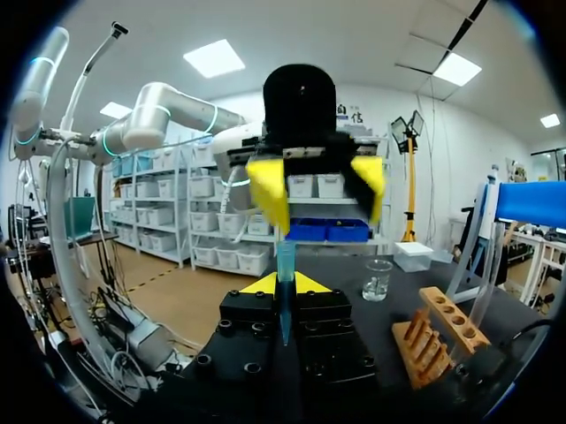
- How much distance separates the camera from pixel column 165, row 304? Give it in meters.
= 1.29
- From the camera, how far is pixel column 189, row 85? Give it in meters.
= 2.11
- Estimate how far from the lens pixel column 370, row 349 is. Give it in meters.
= 0.20
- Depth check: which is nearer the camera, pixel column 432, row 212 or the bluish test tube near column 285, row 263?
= bluish test tube near column 285, row 263
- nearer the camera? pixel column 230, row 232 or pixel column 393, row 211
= pixel column 393, row 211
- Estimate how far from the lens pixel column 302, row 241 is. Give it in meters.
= 1.83
